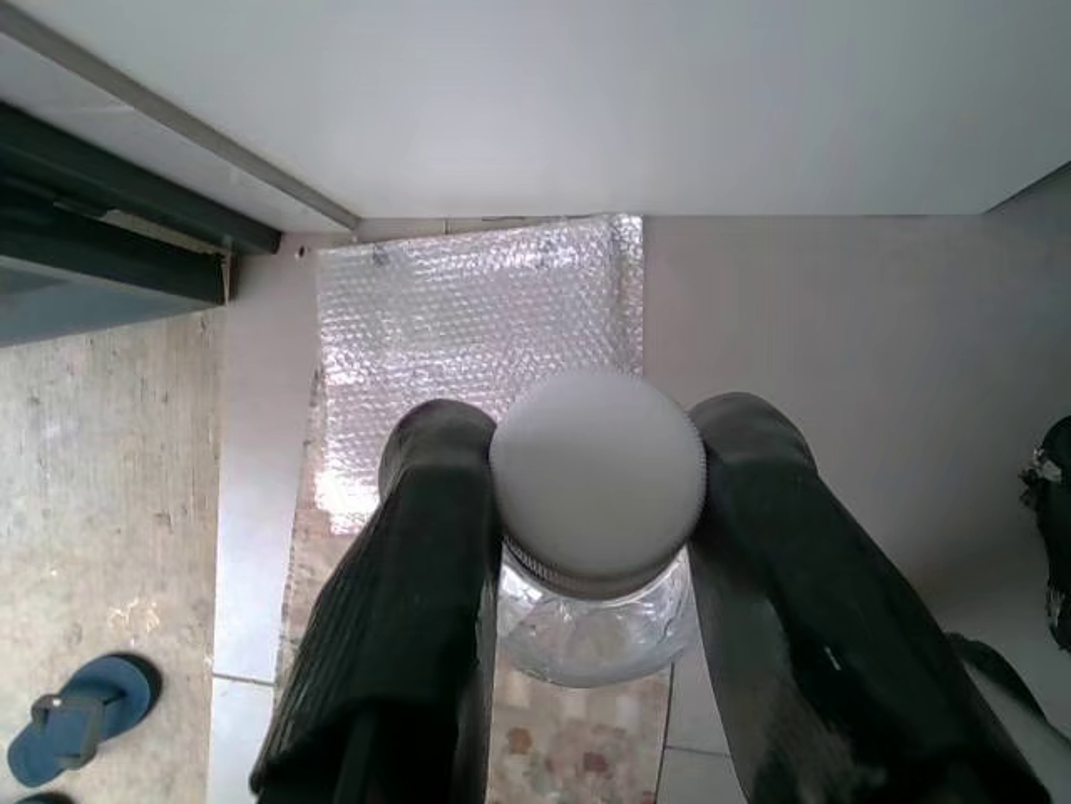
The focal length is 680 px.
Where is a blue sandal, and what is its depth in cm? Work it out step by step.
Pixel: (77, 747)
Edge pixels: (59, 688), (102, 744)
Span in the image = sqrt((102 - 59)^2 + (744 - 688)^2) = 71 px
True span: about 8.7 cm
Distance = focal length * true span / span in the image = 680 * 8.7 / 71 = 83.3 cm
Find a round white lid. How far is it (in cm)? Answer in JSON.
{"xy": [598, 479], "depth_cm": 8.0}
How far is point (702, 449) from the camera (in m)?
0.08
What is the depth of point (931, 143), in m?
0.44
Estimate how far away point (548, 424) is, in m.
0.08
